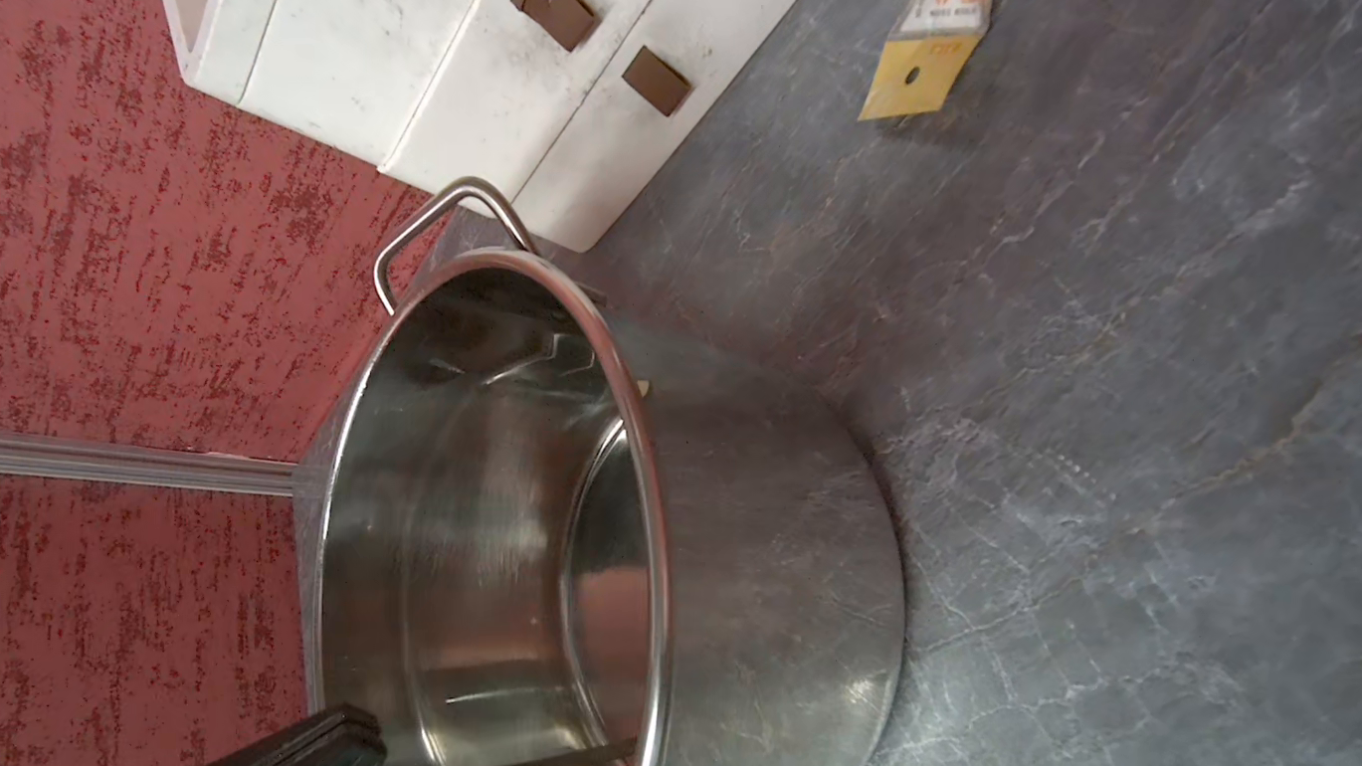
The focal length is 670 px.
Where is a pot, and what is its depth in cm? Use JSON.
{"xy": [608, 538], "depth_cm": 42.0}
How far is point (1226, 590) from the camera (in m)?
0.223
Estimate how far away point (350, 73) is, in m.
0.339
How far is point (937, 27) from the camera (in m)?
0.304
